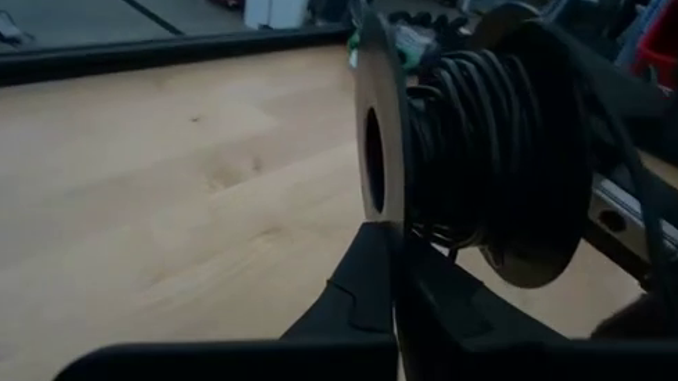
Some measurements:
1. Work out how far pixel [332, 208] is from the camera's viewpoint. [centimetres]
It's 28.8 cm away.
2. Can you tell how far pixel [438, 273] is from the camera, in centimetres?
About 8.0 cm from the camera.
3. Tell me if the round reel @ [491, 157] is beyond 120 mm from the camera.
no
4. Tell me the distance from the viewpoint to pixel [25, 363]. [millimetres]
Estimated at 173 mm.
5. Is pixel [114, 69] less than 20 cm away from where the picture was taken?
no
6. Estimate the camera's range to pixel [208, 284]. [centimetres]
It's 22.0 cm away.
